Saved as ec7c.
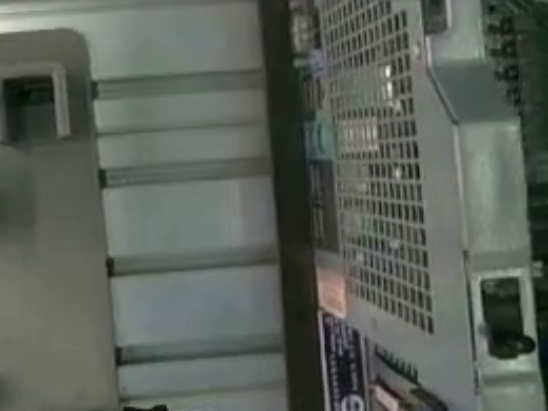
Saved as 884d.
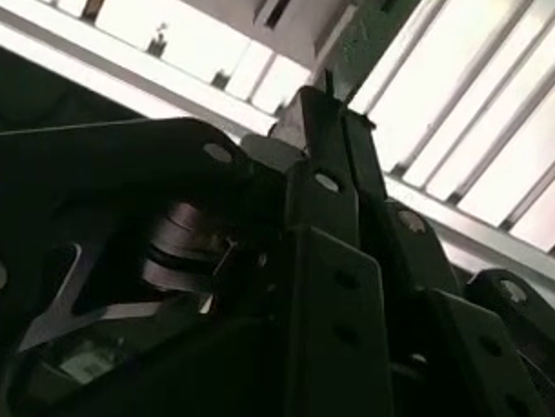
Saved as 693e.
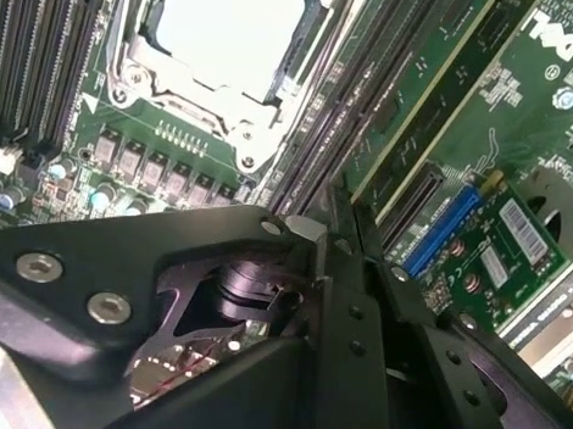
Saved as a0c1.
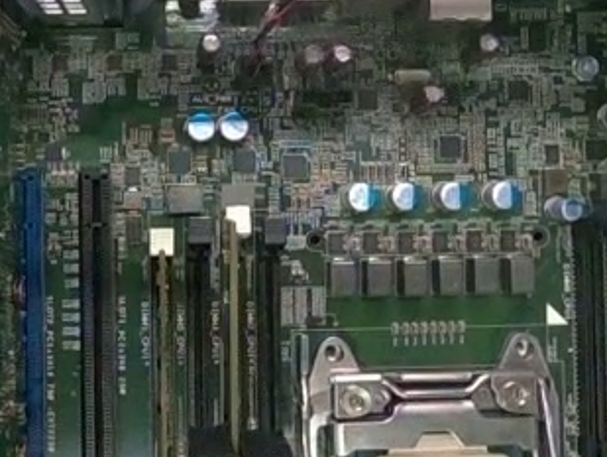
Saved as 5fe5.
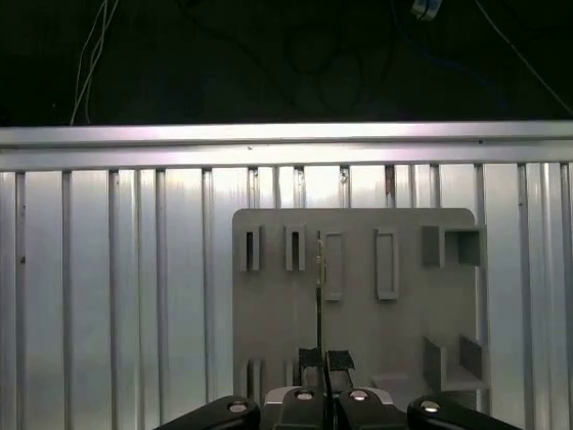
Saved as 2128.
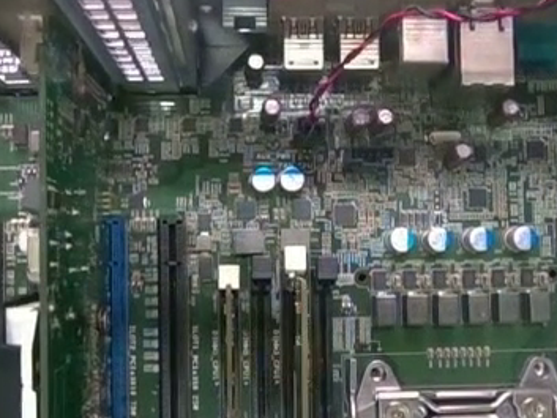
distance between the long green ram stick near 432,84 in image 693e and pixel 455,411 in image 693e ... 11.1 centimetres
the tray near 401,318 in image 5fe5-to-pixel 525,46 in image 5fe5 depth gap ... 84.9 centimetres
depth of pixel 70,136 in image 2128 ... 15.5 centimetres
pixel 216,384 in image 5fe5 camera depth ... 34.7 centimetres
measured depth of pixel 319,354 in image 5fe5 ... 15.7 centimetres
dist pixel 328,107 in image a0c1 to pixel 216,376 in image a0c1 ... 8.4 centimetres
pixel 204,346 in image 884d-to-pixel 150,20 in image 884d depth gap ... 30.5 centimetres
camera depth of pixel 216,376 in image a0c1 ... 22.2 centimetres
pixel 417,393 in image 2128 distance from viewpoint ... 20.6 centimetres
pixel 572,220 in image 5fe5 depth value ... 35.4 centimetres
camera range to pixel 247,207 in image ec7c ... 38.0 centimetres
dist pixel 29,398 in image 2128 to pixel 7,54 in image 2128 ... 9.6 centimetres
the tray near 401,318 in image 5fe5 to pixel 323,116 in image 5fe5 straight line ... 91.5 centimetres
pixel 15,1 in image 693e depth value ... 18.0 centimetres
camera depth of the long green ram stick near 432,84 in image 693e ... 15.8 centimetres
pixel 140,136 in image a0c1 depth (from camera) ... 22.1 centimetres
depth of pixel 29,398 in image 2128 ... 13.5 centimetres
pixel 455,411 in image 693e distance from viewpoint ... 7.8 centimetres
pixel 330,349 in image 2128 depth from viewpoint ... 20.8 centimetres
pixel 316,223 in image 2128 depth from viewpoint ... 21.2 centimetres
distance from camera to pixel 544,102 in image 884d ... 40.5 centimetres
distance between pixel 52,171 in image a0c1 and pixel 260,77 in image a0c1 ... 6.6 centimetres
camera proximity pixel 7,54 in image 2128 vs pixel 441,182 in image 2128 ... pixel 7,54 in image 2128
